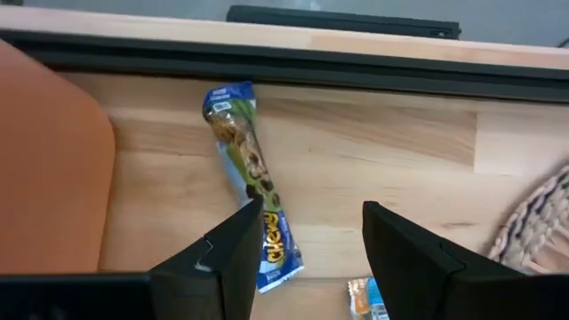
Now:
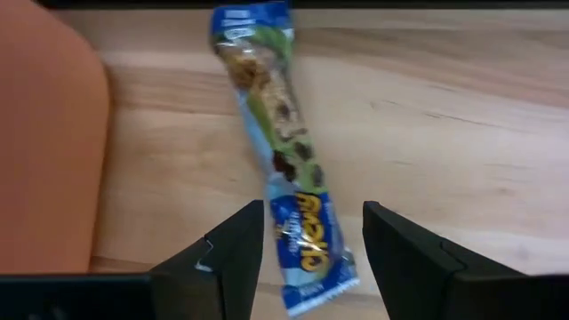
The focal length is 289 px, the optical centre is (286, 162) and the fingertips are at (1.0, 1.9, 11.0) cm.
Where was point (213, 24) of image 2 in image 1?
[205, 100]
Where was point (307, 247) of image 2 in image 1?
[270, 246]
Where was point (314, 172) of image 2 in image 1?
[274, 198]
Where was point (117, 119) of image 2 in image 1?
[120, 159]
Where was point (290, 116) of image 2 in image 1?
[258, 162]
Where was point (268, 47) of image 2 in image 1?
[242, 117]
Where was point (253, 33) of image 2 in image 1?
[231, 106]
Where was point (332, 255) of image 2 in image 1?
[286, 251]
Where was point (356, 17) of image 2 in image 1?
[295, 92]
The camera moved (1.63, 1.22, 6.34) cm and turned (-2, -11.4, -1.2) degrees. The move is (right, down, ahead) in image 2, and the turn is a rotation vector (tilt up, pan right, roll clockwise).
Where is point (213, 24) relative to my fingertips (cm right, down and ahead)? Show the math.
Same point in image 1: (205, 100)
Lens distortion: small
With the camera's turn undone = (205, 100) rotated by (2, 11.4, 1.2) degrees = (265, 91)
Shift in y = 91 - 24 = 67 px
Pixels from centre = 91 - 162 = -71 px
Depth = (focal length * move down - pixels from centre * move ahead) / shift = (289 * 1.22 - (-71) * 6.34) / 67 = (352.58 - (-450.14)) / 67 = 802.72 / 67 = 12.0 cm
Right of the camera = (x - centre x) * depth / focal length = (213 - 286) * 12.0 / 289 = -3.0 cm
Down from the camera = (y - centre y) * depth / focal length = (24 - 162) * 12.0 / 289 = -5.7 cm
Offset = (right, down, depth) - fingertips = (-3.0, -5.7, 12.0) - (1.0, 1.9, 11.0) = (-4.0, -7.6, 1.0) cm
Is that point where the fingertips would close? no
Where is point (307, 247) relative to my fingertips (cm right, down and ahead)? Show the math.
Same point in image 1: (270, 246)
Lens distortion: small
With the camera's turn undone = (270, 246) rotated by (2, 11.4, 1.2) degrees = (326, 236)
Shift in x = 326 - 307 = 19 px
Pixels from centre = 326 - 286 = 40 px
Depth = (focal length * move right - pixels from centre * move ahead) / shift = (289 * 1.63 - 40 * 6.34) / 19 = (471.07 - 253.6) / 19 = 217.47 / 19 = 11.4 cm
Right of the camera = (x - centre x) * depth / focal length = (307 - 286) * 11.4 / 289 = 0.8 cm
Down from the camera = (y - centre y) * depth / focal length = (247 - 162) * 11.4 / 289 = 3.4 cm
Offset = (right, down, depth) - fingertips = (0.8, 3.4, 11.4) - (1.0, 1.9, 11.0) = (-0.2, 1.5, 0.4) cm
Is that point where the fingertips would close? maybe
